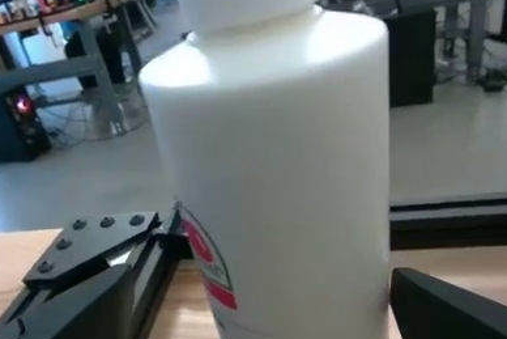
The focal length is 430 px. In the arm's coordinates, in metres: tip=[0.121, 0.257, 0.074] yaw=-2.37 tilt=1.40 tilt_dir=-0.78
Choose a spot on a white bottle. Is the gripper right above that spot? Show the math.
White bottle: at (265, 92)
Where the gripper would land: (263, 283)
Error right in the image ≈ 0.004 m
Error up in the image ≈ -0.016 m (measured parallel to the ground, though from here the point appears above the landing spot)
Image right, in the arm's axes = (cos(yaw), sin(yaw)) = (cos(-2.37), sin(-2.37)) = (-0.717, -0.697)
Image up, in the arm's axes = (-sin(yaw), cos(yaw)) = (0.697, -0.717)
Move = error right * image right + error up * image up = 0.004 * (-0.717, -0.697) + (-0.016) * (0.697, -0.717) = (-0.014, 0.009) m
Target = tip + move = (0.121, 0.257) + (-0.014, 0.009) = (0.107, 0.266) m
Length of the move = sqrt((-0.014)^2 + 0.009^2) = 0.017 m
Lined up (within 0.02 m)? 0.017 < 0.02, so yes
